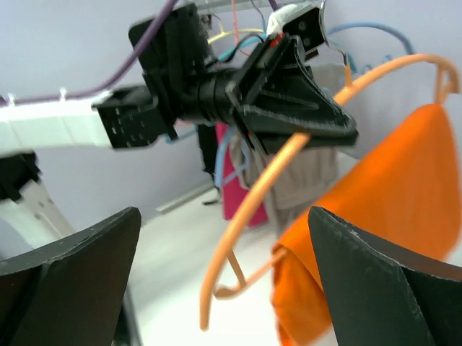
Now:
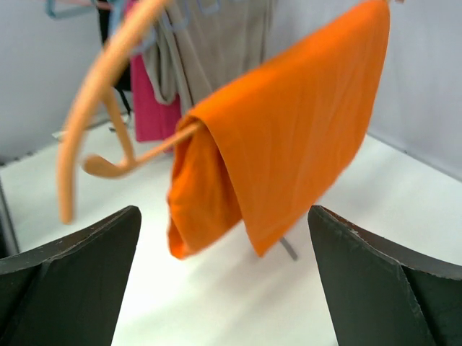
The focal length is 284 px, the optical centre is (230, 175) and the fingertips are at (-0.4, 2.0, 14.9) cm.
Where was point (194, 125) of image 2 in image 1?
[283, 250]
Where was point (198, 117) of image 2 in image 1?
[284, 245]
